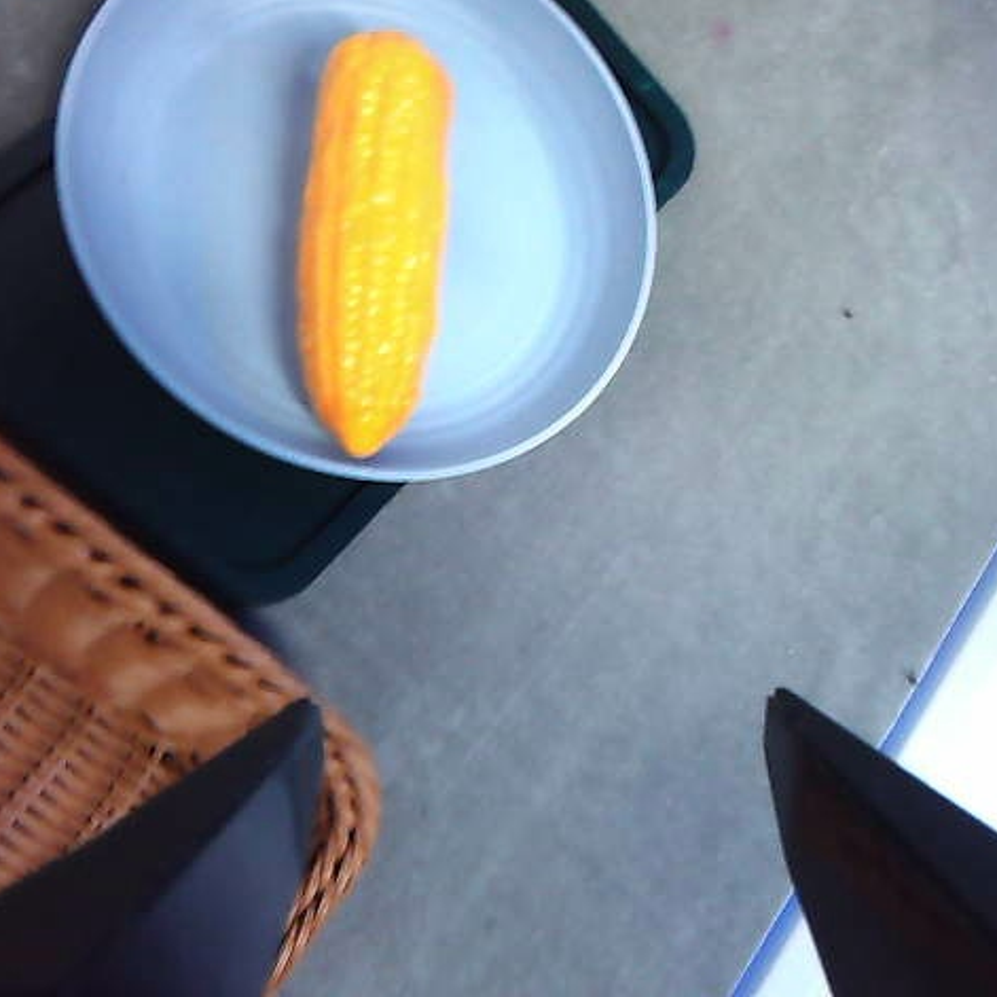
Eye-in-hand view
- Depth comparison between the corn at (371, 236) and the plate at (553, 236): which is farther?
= plate
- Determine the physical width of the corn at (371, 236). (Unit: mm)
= 46
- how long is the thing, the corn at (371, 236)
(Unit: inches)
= 6
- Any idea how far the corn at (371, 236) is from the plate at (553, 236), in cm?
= 9
